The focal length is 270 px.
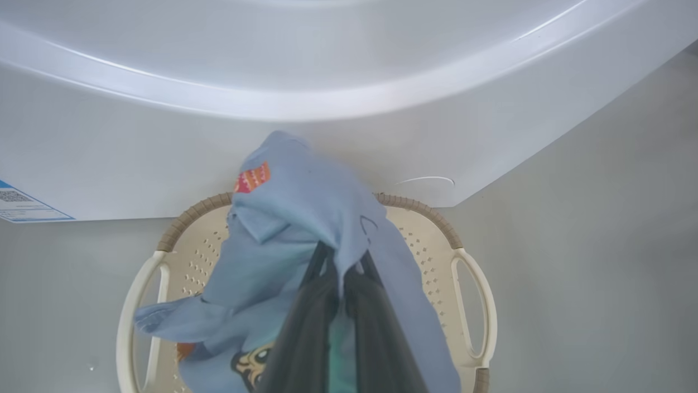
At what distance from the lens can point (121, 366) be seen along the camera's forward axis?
0.188 meters

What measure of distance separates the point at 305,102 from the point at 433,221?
7.05 inches

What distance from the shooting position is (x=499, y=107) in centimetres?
22.0

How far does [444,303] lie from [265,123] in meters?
0.244

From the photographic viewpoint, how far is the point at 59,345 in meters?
0.270

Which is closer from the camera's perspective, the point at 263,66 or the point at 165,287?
the point at 263,66

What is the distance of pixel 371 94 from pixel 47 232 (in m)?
0.403

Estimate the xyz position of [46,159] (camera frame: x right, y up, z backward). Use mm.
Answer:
(-212, 26, -179)

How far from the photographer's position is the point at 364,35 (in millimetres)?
159

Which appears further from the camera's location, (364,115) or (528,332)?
(528,332)

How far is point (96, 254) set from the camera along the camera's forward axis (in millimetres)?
308

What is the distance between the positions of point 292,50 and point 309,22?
0.067 ft

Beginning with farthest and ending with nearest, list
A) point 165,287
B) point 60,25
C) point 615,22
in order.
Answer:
point 165,287
point 615,22
point 60,25

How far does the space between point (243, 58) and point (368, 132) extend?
0.106m

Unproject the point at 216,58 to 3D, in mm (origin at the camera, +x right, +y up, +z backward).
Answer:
(-77, 81, -155)

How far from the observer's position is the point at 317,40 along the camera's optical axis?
0.518ft

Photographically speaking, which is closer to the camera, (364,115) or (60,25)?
(60,25)

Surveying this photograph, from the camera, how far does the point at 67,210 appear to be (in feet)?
0.834

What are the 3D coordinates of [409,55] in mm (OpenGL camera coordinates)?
(40, 93, -176)

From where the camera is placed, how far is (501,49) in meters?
0.171

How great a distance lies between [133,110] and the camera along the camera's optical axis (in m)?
0.161

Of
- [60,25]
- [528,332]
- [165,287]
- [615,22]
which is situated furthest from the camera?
[528,332]

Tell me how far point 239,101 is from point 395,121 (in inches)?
4.56
